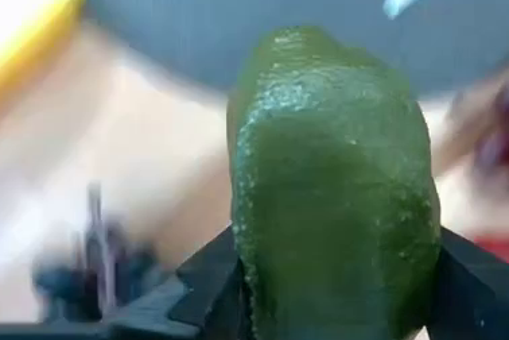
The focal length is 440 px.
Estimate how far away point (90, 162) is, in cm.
20.8
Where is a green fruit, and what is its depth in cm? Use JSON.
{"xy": [335, 201], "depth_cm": 7.8}
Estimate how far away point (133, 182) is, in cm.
21.1
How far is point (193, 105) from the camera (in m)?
0.216
